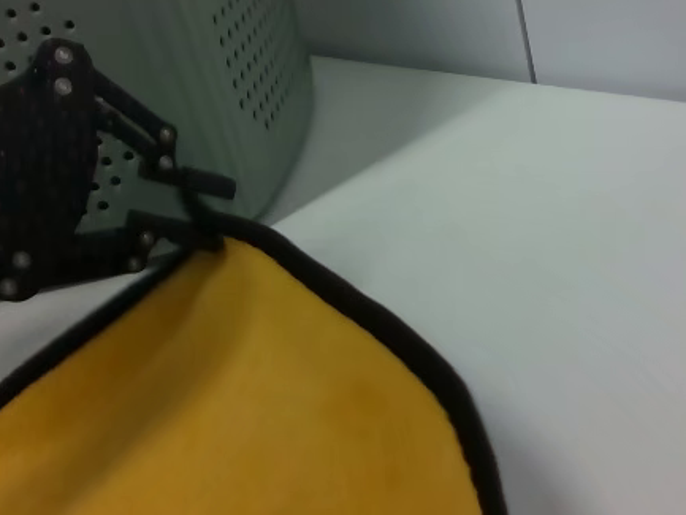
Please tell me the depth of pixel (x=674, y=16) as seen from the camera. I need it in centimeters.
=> ~45.4cm.
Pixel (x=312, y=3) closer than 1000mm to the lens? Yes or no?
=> Yes.
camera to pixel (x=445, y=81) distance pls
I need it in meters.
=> ~0.588m.
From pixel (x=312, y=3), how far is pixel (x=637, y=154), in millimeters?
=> ~303mm.
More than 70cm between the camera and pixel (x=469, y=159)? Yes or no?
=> No.
